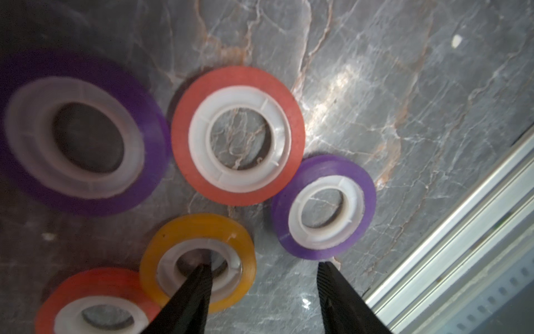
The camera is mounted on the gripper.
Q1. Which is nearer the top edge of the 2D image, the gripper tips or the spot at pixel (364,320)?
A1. The gripper tips

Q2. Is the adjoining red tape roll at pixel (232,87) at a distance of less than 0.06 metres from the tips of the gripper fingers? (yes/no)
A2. No

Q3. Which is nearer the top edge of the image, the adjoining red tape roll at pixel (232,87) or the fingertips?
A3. The adjoining red tape roll at pixel (232,87)

